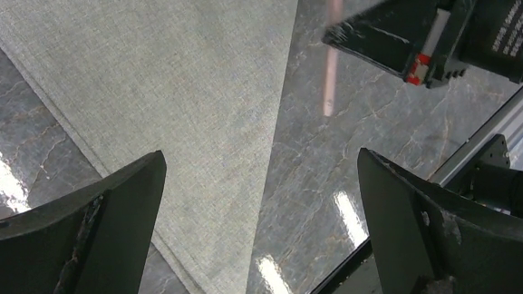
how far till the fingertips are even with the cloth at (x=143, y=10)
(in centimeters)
17.2
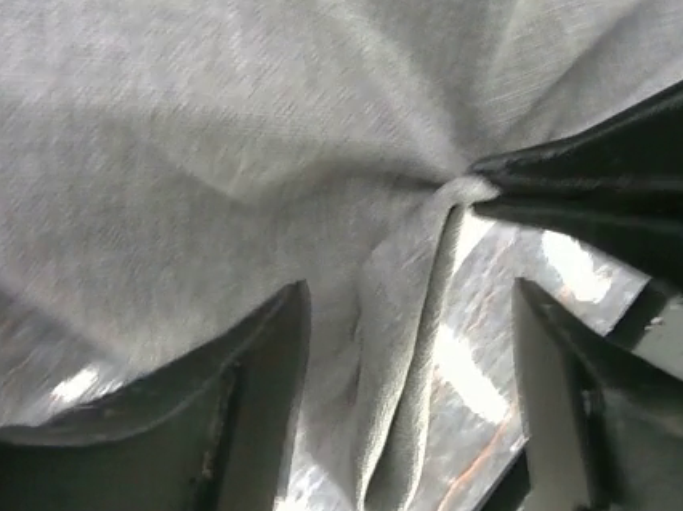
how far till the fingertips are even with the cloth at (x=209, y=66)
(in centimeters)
3.6
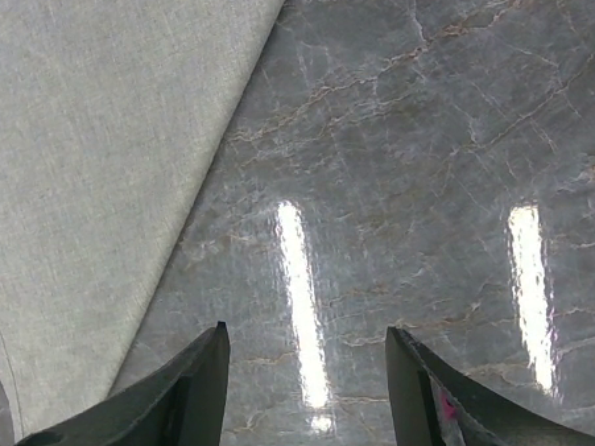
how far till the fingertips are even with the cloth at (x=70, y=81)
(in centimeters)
24.5
